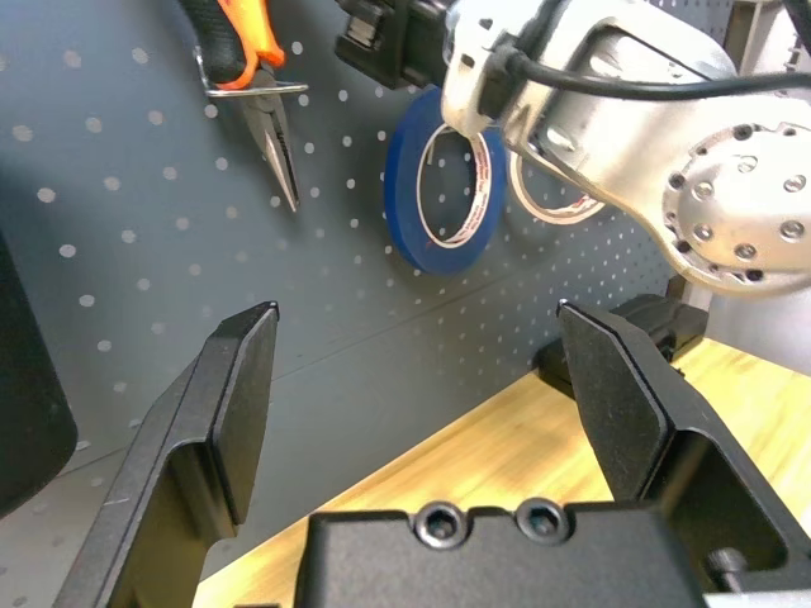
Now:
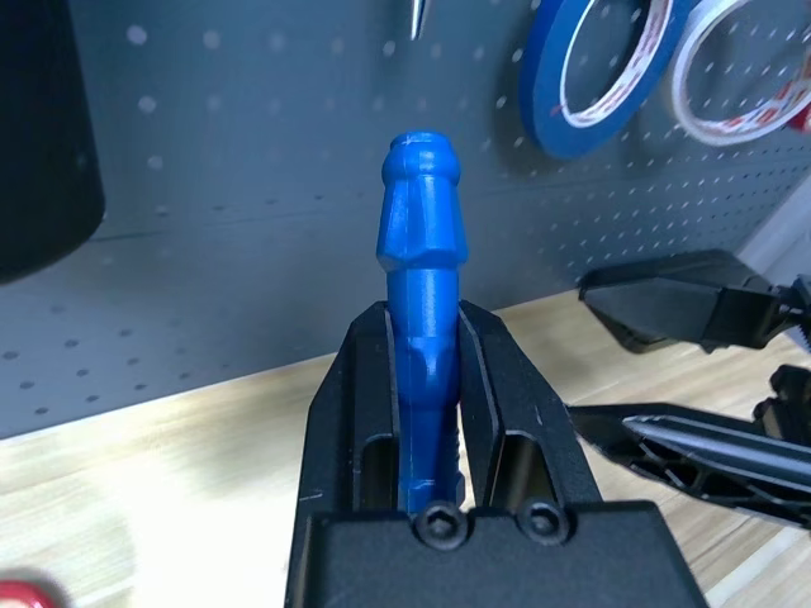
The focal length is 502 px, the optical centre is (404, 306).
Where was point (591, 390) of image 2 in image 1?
[572, 458]
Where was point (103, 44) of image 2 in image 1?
[62, 315]
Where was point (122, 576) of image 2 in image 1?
out of view
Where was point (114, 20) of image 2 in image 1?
[68, 296]
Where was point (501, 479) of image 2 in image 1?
on the gripper
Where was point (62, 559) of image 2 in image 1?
out of view
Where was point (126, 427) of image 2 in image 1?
out of view
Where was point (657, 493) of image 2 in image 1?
hidden
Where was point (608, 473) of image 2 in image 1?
hidden
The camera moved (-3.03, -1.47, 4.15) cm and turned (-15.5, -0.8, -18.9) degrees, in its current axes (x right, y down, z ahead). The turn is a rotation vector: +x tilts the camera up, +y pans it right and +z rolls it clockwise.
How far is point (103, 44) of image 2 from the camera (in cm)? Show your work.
In image 1: (62, 315)
Lens distortion: small
Without the rotation = (62, 315) rotated by (15.5, 0.8, 18.9) degrees = (90, 61)
Shift in y = 61 − 44 = 17 px
Pixels from centre = 61 − 306 = -245 px
Depth = (focal length × move down − pixels from centre × move ahead) / shift = (502 × (-1.47) − (-245) × 4.15) / 17 = (-737.94 − (-1016.75)) / 17 = 278.81 / 17 = 16.4 cm
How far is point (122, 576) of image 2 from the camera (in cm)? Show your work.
In image 1: out of view, so can't triangulate
Depth by eye ≈ 24.4 cm
